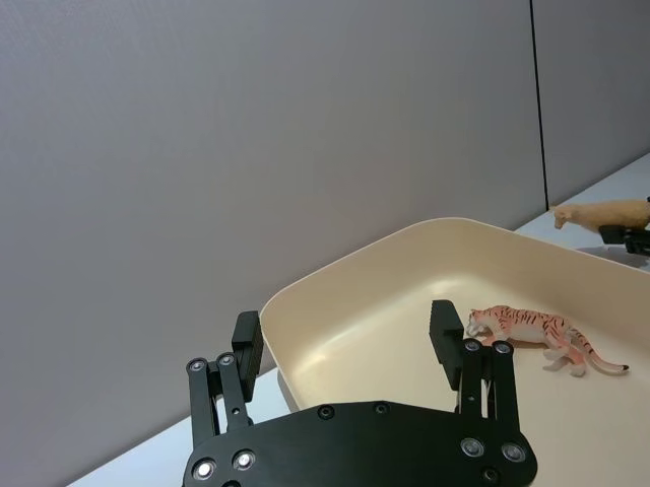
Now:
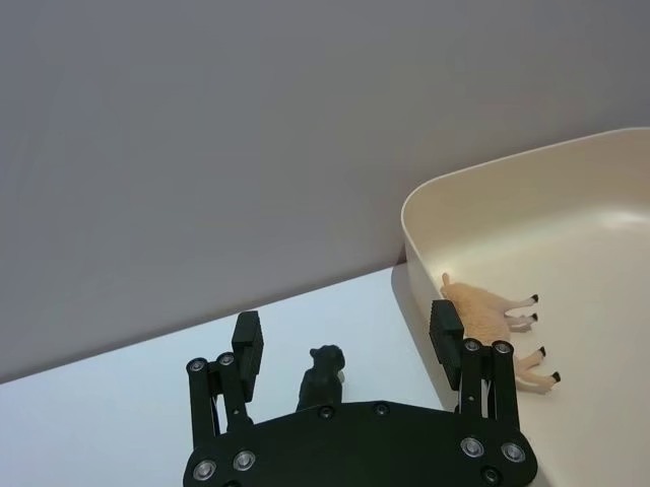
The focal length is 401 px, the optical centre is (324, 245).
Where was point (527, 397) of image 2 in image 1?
hidden
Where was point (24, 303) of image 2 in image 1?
out of view
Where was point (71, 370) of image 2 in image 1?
out of view
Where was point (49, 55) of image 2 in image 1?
out of view
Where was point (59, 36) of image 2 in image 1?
out of view
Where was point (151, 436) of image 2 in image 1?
out of view
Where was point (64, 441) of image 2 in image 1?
out of view
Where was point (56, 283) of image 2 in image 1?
out of view
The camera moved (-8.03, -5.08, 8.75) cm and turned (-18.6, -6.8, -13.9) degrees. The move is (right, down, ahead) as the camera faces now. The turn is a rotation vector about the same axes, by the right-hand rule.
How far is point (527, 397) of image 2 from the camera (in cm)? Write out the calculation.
In image 1: hidden, so can't triangulate
Depth ≈ 27.9 cm
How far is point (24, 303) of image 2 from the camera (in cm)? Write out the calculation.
In image 1: out of view, so can't triangulate
Depth ≈ 31.7 cm
